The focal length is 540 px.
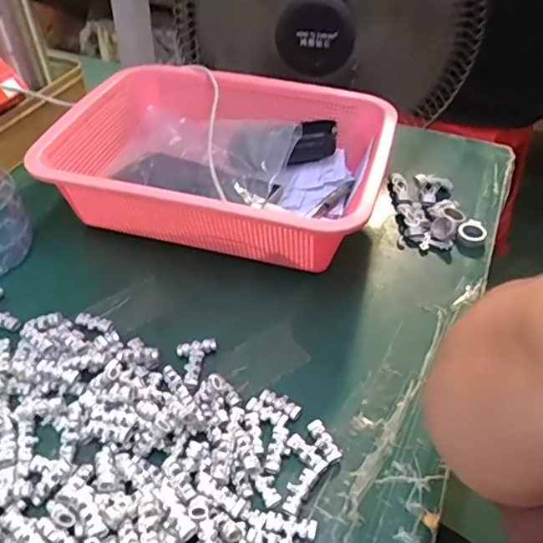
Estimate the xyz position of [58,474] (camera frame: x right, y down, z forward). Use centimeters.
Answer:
(-13.2, 12.5, 33.6)

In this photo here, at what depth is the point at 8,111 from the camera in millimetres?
547

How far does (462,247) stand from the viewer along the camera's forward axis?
504mm

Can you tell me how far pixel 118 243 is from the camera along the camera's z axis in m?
0.51

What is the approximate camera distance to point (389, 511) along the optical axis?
335mm

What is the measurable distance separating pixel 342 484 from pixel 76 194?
1.050 feet

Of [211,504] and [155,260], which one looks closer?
[211,504]

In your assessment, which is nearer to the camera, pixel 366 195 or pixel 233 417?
pixel 233 417

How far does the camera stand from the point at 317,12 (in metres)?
0.63

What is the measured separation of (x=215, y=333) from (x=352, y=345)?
0.11 m

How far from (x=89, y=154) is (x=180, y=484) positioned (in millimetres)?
338

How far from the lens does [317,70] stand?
2.129 ft

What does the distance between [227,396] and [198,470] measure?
5.7 centimetres

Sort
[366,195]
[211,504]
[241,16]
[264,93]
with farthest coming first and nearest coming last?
[241,16], [264,93], [366,195], [211,504]

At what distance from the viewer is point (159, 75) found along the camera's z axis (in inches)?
22.52

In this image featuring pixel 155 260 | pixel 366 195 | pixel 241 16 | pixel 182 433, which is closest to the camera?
pixel 182 433

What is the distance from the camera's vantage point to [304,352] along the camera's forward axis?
1.387ft

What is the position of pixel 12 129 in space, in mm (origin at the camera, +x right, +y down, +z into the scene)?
(-265, -145, 558)

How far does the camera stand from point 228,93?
0.58 metres

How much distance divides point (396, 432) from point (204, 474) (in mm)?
133

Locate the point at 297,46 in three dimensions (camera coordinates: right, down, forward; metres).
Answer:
(0.032, -0.272, 0.656)

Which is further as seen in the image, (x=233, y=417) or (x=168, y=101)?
(x=168, y=101)

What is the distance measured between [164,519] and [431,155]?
0.48 metres
